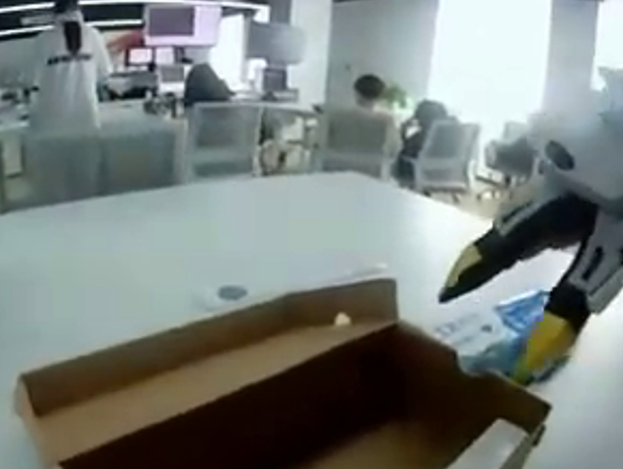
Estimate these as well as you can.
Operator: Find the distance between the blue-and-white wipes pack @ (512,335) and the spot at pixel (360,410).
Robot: 175 millimetres
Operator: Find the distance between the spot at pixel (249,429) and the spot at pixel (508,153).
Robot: 4487 millimetres
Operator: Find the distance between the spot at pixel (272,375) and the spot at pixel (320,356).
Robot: 43 millimetres
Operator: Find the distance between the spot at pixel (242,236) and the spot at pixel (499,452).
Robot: 602 millimetres
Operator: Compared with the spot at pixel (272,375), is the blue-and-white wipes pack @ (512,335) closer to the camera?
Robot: no
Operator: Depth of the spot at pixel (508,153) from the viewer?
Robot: 4186 millimetres
